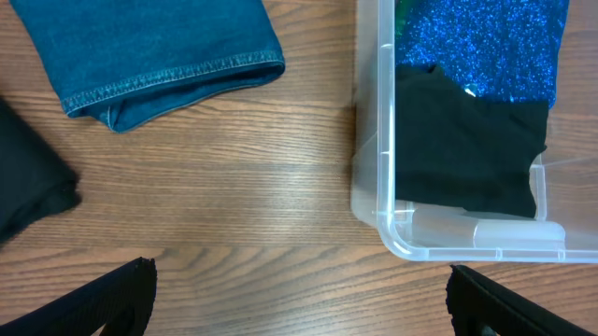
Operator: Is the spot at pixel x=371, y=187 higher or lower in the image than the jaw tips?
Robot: Higher.
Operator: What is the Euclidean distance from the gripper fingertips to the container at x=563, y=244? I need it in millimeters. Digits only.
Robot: 268
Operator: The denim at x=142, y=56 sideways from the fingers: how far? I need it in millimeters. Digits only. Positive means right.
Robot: -146
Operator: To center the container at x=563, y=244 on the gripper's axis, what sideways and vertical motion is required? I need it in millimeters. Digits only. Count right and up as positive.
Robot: (218, -93)
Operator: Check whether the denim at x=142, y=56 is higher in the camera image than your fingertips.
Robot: Yes.
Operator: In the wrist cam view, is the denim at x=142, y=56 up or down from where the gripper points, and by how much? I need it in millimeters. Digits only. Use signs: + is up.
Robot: 43
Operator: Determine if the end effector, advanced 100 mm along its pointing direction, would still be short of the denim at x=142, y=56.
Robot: Yes.
